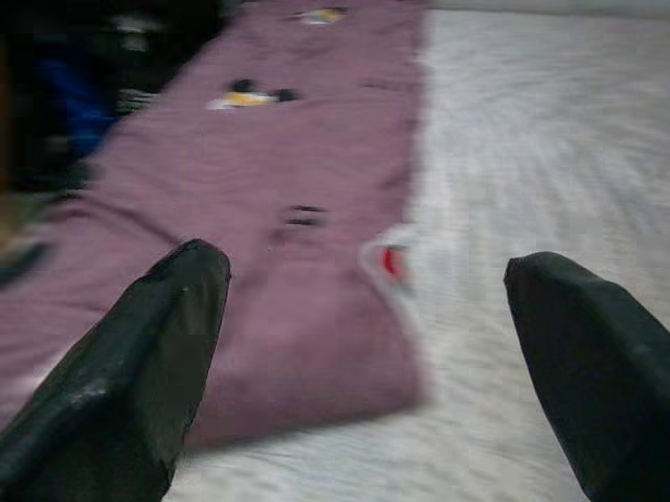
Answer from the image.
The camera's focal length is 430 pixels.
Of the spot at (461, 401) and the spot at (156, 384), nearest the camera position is the spot at (156, 384).
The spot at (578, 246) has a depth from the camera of 44.3 cm.
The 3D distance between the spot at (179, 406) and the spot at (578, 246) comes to 46.6 cm.
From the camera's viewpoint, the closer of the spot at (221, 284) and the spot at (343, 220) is the spot at (221, 284).
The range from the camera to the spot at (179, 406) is 7.2 cm.
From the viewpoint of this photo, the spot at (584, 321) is 7.1 cm away.
